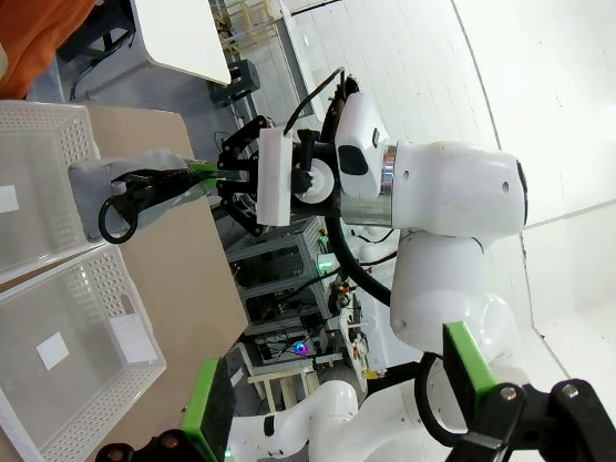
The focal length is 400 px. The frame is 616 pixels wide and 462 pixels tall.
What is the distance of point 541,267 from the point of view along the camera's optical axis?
411.0cm

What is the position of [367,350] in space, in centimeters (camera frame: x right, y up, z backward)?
(39.8, -81.1, -262.4)

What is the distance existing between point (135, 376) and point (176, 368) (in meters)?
0.17

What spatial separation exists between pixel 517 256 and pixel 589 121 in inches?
70.38

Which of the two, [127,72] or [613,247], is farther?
[613,247]

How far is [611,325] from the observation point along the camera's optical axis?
11.859 feet

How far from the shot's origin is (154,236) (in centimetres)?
76.8

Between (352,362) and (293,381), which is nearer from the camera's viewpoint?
(352,362)

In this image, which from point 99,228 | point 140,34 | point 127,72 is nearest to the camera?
point 99,228

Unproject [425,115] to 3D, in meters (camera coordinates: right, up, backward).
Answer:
(1.259, 1.239, -4.068)

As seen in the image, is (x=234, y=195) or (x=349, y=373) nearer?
(x=234, y=195)

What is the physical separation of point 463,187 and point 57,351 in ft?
1.76

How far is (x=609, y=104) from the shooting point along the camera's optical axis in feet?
11.36

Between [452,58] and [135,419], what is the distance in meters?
4.33

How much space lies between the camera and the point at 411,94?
4.05 metres

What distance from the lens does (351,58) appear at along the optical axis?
4087 mm

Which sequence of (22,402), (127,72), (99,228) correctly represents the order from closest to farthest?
(99,228)
(22,402)
(127,72)

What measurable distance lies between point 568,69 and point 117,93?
171.18 inches

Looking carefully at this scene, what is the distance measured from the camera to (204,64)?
123.4 centimetres

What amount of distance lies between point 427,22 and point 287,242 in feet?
9.92

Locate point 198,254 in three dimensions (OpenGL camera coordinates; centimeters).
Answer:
(-25.8, -5.4, -92.5)

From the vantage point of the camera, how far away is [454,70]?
12.705 feet

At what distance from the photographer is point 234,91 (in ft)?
11.53
